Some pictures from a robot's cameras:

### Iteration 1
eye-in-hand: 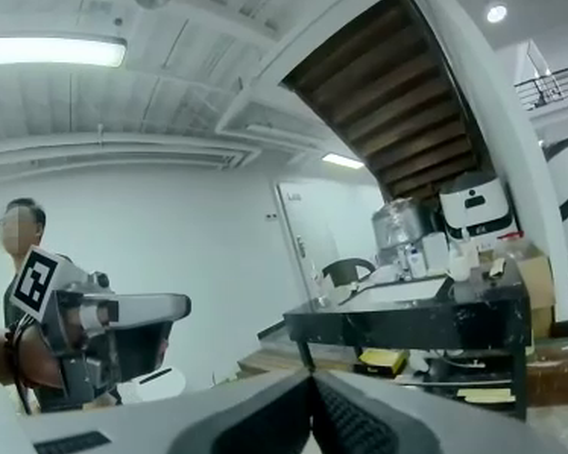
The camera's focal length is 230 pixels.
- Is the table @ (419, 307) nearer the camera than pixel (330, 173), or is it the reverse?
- The table @ (419, 307), I think.

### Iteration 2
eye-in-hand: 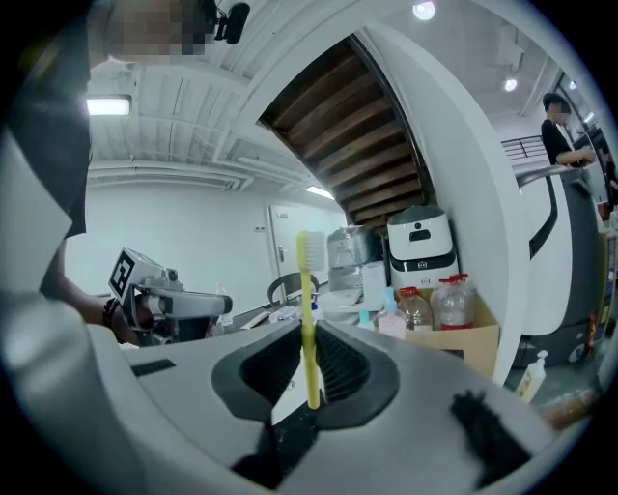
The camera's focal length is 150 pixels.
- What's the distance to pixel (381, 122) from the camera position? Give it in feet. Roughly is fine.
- Roughly 4 feet from the viewpoint.
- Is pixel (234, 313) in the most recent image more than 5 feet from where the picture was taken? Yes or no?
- Yes.
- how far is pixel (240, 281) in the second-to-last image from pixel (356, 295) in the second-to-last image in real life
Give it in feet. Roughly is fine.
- That's roughly 6 feet.
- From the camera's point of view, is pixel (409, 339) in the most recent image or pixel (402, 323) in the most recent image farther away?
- I'd go with pixel (409, 339) in the most recent image.
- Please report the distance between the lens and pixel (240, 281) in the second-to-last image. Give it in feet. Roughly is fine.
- Roughly 9 feet.
